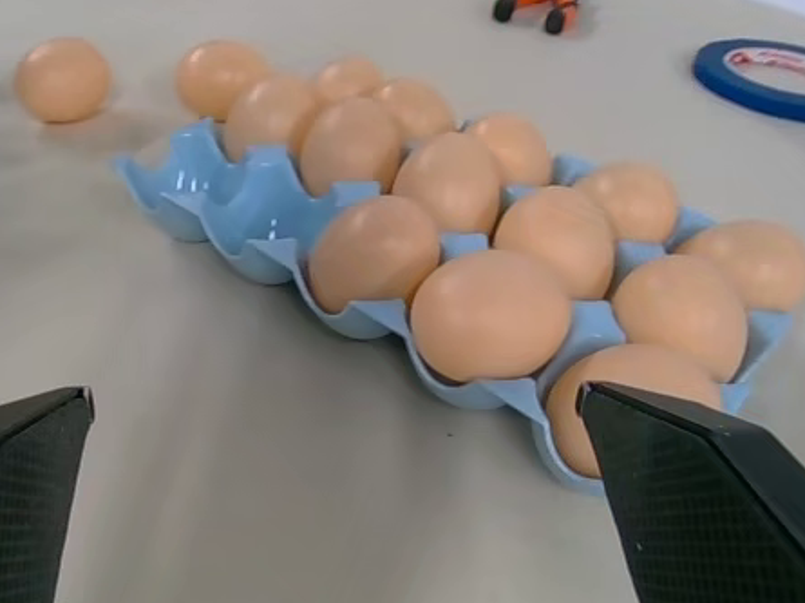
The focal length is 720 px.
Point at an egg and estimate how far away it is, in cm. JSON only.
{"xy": [492, 310], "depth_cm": 20.7}
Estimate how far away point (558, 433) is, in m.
0.20
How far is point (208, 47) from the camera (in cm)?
36.2
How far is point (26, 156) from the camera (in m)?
0.34
